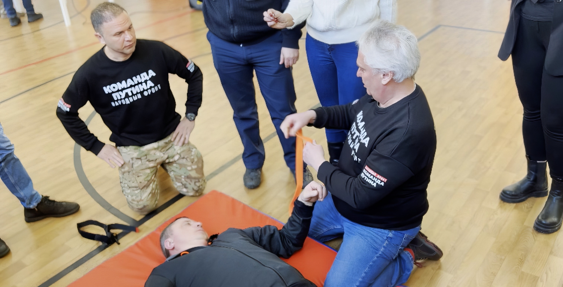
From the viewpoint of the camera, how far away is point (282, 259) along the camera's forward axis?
2186 millimetres

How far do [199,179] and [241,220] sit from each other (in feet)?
1.77

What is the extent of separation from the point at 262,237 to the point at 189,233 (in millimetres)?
347

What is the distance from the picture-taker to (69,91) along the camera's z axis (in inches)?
99.0

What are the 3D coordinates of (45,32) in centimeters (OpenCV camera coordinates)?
(-328, -155, 637)

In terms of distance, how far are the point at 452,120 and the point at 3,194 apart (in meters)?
3.35

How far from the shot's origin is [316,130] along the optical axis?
145 inches

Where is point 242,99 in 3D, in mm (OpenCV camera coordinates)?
(-249, -278, 2895)

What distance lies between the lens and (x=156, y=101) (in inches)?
107

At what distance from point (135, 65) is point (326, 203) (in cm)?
132

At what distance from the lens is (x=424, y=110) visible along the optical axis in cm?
178

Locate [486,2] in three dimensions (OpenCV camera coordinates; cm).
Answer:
(307, -211, 686)

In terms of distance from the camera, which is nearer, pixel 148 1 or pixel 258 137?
pixel 258 137

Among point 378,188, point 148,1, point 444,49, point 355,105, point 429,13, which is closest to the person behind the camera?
point 378,188

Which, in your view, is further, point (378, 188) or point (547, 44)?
point (547, 44)

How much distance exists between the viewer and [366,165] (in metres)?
1.81

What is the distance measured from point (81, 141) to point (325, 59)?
58.8 inches

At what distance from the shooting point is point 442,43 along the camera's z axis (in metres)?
5.36

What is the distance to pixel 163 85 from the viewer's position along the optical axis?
2732 mm

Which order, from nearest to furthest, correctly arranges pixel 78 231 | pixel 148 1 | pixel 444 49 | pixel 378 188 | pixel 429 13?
1. pixel 378 188
2. pixel 78 231
3. pixel 444 49
4. pixel 429 13
5. pixel 148 1

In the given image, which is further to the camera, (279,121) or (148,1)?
(148,1)

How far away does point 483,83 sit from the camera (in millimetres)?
4301

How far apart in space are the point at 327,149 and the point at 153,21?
437 cm
